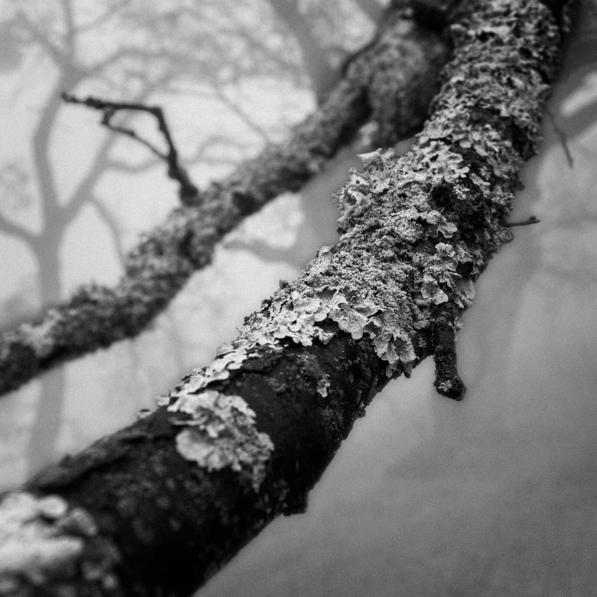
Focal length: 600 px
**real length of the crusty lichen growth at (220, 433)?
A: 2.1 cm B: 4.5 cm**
B

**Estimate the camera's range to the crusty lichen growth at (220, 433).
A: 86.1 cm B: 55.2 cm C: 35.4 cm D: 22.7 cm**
D

